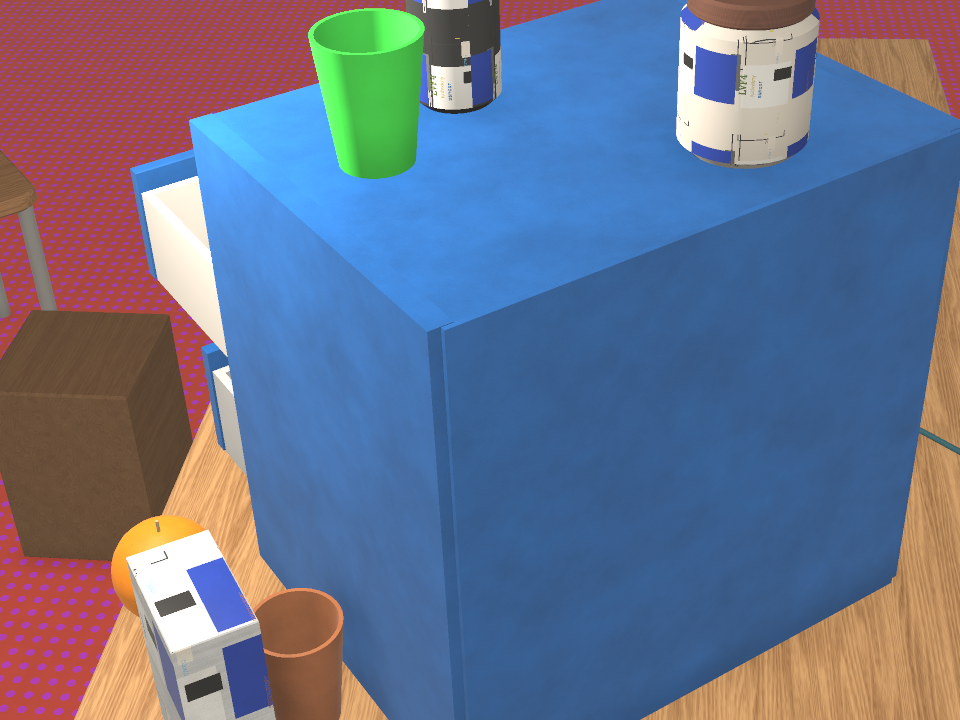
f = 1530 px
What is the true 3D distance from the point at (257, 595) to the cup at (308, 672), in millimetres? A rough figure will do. 179 millimeters
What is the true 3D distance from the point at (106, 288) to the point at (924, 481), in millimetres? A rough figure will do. 2353 millimeters
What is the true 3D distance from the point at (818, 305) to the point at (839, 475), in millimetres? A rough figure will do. 161 millimeters
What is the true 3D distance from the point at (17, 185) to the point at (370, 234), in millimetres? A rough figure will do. 2007 millimeters
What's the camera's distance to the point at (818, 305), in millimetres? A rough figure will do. 960 millimeters
